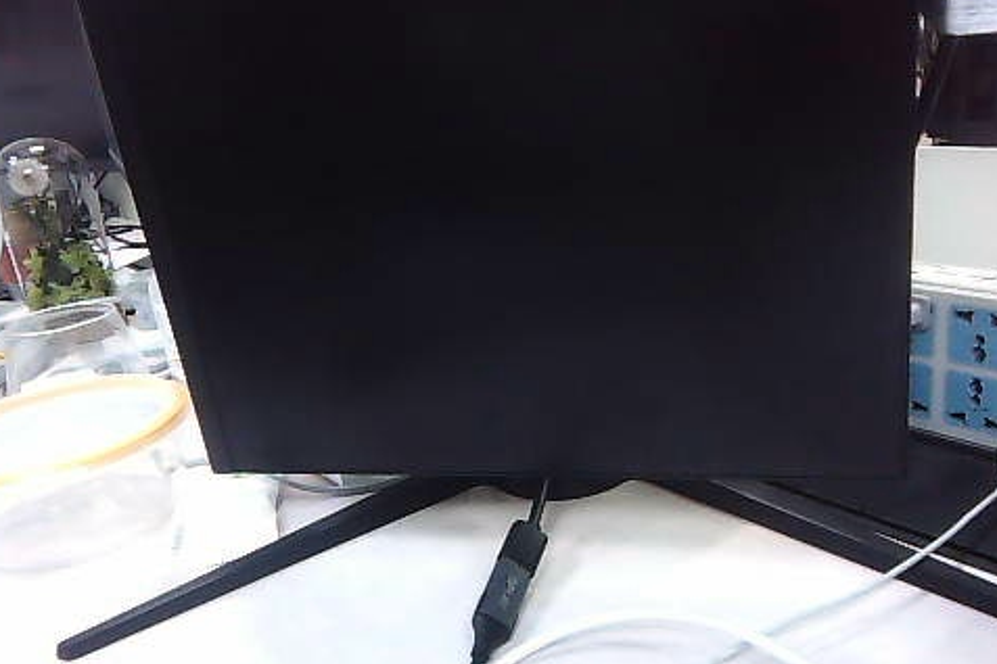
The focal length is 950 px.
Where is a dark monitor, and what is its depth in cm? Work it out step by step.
Position in the image: (519, 186)
Opposite edges: (134, 186), (910, 186)
Apparent size = 910 − 134 = 776 px
Physical size ≈ 35.0 cm
Depth = focal length × physical size ÷ apparent size = 950 × 35.0 ÷ 776 = 42.8 cm
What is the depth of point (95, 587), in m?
0.534
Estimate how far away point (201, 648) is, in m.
0.465
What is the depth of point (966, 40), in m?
0.360
